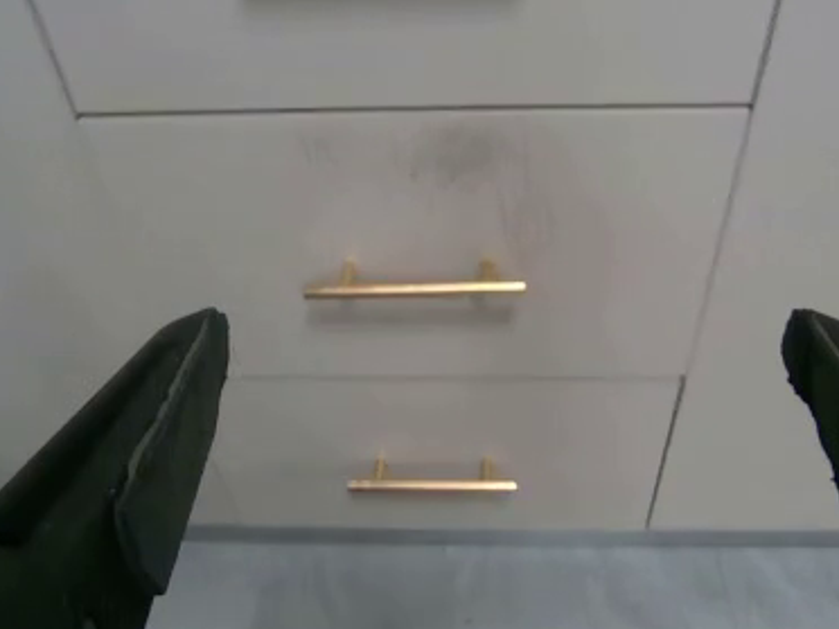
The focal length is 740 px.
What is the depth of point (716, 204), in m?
0.505
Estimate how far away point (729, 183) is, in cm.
49.6
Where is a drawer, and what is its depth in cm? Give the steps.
Position in the image: (197, 28)
Edges: (46, 27), (765, 27)
Size in the image = 765 - 46 = 719 px
True size ~ 41.5 cm
Distance = focal length * true size / size in the image = 740 * 41.5 / 719 = 42.7 cm
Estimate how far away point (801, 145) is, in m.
0.475
